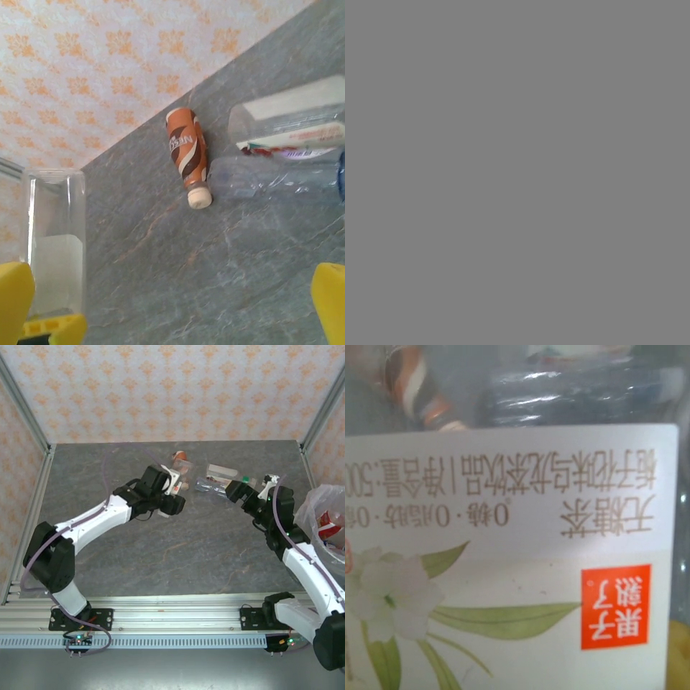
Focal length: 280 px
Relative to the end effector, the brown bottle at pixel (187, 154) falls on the right.
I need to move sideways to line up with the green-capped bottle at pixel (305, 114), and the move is 5.3 inches to the right.
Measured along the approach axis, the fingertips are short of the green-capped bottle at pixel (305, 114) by 8.3 inches.
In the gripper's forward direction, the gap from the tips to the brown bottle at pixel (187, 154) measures 12.2 inches.
